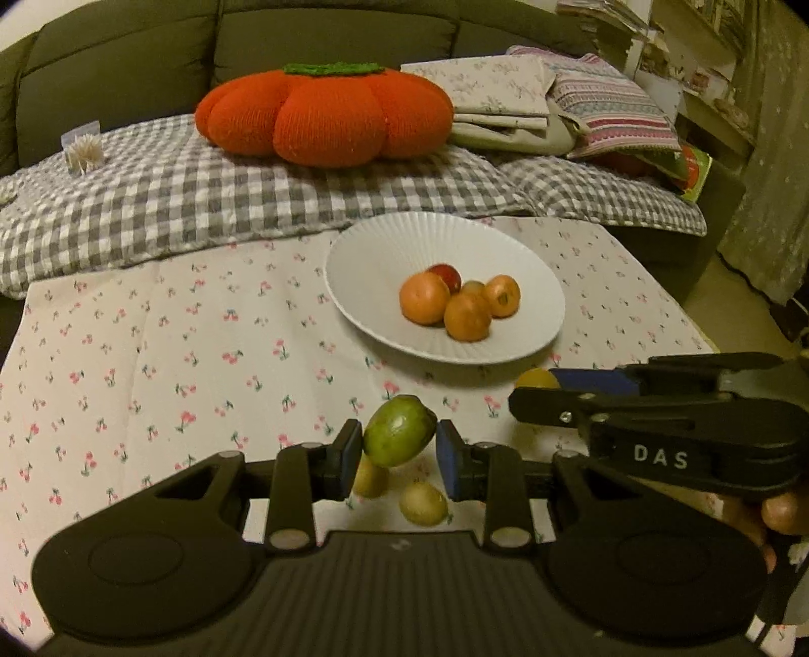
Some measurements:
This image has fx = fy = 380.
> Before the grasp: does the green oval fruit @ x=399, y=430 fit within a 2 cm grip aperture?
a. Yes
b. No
b
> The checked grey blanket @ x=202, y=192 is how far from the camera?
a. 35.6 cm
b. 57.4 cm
a
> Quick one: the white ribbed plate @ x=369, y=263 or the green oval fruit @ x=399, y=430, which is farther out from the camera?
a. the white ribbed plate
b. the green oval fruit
a
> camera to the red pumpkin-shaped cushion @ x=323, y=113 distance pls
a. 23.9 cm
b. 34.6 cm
b
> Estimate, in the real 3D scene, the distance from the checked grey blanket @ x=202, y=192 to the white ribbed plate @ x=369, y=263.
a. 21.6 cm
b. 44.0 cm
a
